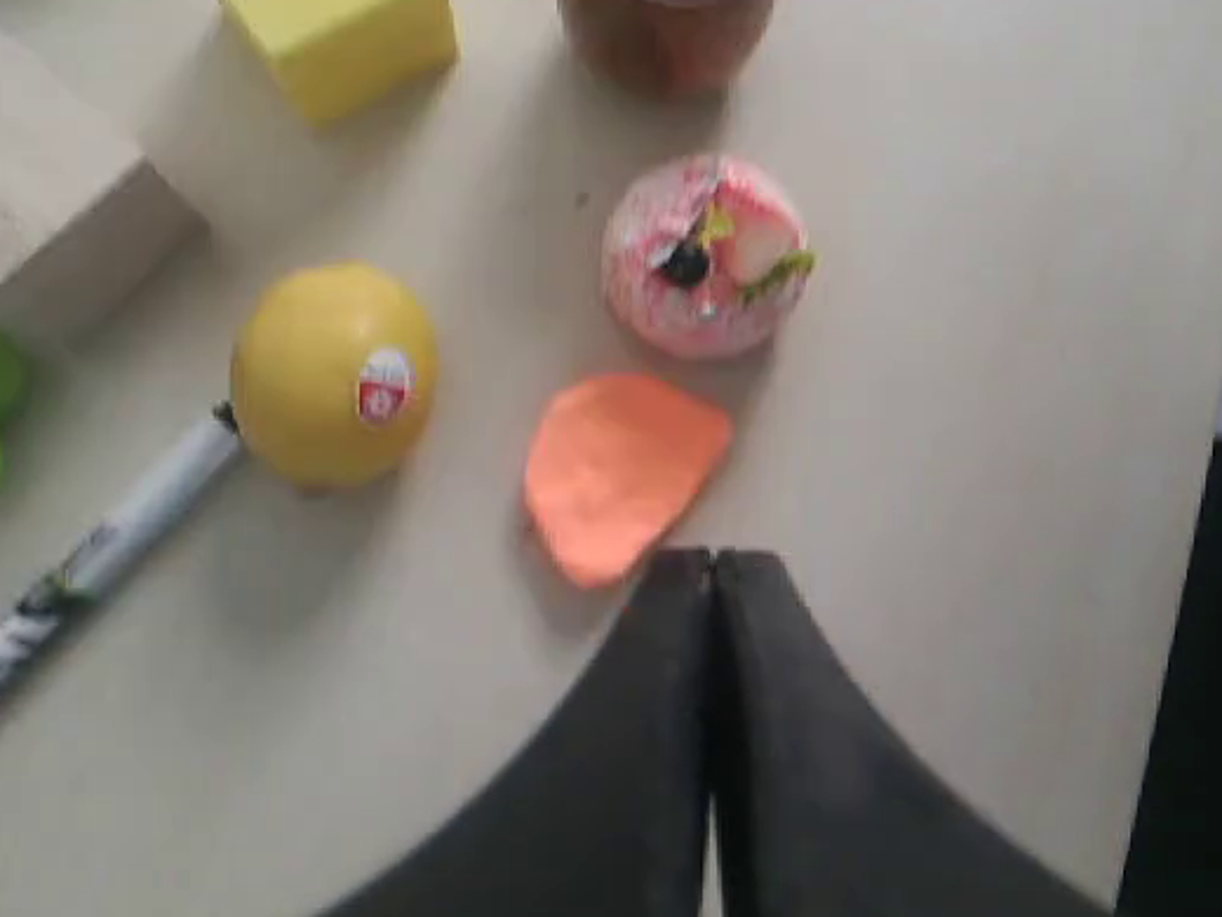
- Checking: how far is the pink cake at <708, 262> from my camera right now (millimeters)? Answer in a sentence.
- The depth of the pink cake at <708, 262> is 362 millimeters.
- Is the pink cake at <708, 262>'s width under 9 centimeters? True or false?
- True.
